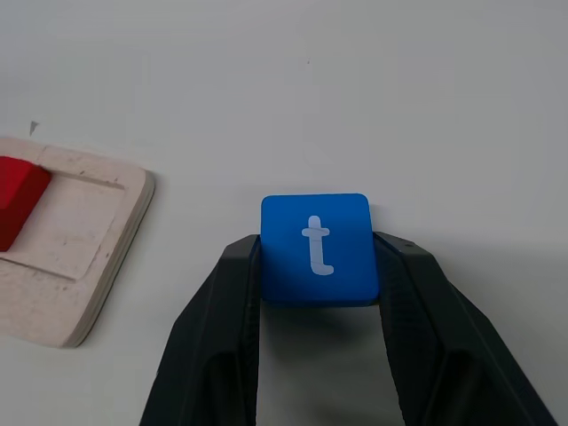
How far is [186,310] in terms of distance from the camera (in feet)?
0.219

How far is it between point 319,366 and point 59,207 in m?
0.101

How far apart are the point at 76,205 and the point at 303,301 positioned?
86 mm

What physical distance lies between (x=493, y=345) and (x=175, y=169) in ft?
0.352

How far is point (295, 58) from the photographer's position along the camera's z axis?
14.3cm

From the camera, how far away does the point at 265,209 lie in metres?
0.098

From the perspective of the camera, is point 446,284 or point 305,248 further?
point 305,248

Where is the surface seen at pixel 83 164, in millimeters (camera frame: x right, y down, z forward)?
(-70, -17, 124)

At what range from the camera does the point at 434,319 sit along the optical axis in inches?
2.43

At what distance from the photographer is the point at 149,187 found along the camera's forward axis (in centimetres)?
12.2

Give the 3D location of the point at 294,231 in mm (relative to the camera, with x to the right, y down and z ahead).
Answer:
(4, 5, 95)

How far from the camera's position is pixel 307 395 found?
0.297 feet

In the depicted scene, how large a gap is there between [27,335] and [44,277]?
17 mm

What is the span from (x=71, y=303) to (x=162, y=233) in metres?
0.033

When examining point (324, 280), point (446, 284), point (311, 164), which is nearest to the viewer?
point (446, 284)

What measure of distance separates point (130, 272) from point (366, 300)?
0.074 metres

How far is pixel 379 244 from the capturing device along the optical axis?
0.290ft

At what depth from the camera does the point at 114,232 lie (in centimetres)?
11.2

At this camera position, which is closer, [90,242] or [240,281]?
[240,281]

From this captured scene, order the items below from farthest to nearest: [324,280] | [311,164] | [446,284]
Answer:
[311,164] → [324,280] → [446,284]

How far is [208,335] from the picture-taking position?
0.198 ft

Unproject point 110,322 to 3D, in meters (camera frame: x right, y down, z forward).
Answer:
(-0.051, 0.033, 0.105)

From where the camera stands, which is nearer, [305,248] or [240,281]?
[240,281]
